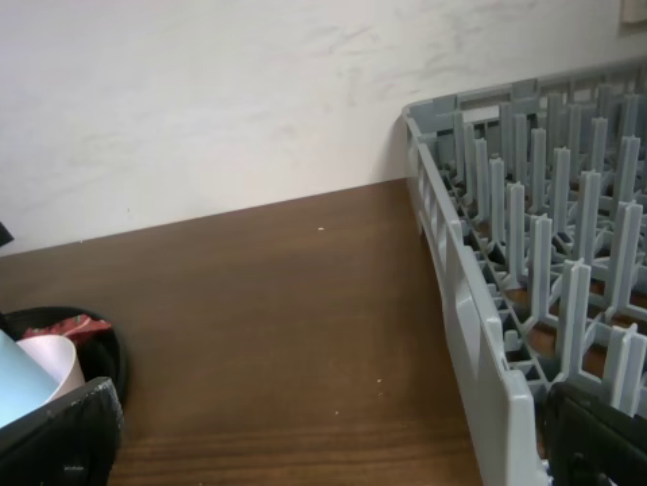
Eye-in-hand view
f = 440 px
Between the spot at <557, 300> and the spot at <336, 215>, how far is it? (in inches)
Looks like 11.2 in.
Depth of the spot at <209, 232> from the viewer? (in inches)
The camera is 23.5 in from the spot at <209, 232>.
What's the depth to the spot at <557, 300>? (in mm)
The spot at <557, 300> sits about 339 mm away.
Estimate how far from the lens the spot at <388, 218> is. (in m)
The spot at <388, 218> sits about 0.520 m away.
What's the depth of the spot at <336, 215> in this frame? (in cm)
Depth: 55.7 cm.
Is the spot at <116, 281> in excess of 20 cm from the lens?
yes
